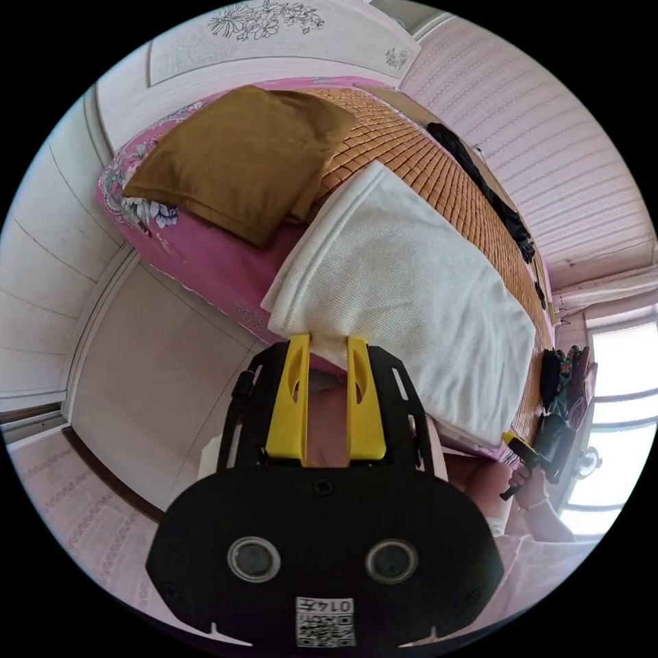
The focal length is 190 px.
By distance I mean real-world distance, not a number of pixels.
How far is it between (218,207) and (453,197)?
2.150 ft

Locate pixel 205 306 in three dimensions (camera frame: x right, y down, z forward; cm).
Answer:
(-50.4, -11.2, 67.1)

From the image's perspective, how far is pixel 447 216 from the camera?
0.397 meters

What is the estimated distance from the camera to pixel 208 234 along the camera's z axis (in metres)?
0.200

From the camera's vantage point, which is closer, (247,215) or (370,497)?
(370,497)

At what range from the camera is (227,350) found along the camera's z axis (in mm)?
687

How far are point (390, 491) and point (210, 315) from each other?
0.815 m

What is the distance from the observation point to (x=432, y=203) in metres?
0.380

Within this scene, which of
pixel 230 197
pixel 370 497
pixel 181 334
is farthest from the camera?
pixel 181 334

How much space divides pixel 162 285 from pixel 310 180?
0.785 meters

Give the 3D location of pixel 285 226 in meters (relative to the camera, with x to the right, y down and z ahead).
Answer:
(-0.059, -0.138, 0.220)

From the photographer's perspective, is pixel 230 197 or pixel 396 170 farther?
pixel 396 170

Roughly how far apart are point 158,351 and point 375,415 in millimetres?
880

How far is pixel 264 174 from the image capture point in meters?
0.181

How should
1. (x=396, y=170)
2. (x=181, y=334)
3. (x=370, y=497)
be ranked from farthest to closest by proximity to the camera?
1. (x=181, y=334)
2. (x=396, y=170)
3. (x=370, y=497)

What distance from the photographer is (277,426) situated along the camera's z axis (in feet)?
0.222

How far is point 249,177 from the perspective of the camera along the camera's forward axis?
17.5 cm

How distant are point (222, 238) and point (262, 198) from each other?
0.071m

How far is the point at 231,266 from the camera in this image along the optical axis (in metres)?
0.224

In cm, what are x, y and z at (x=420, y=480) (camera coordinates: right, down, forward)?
(2.7, 4.5, 4.6)

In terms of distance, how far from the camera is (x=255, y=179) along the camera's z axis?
17.8 centimetres

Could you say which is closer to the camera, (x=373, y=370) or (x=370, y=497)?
(x=370, y=497)

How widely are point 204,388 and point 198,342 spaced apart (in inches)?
7.15
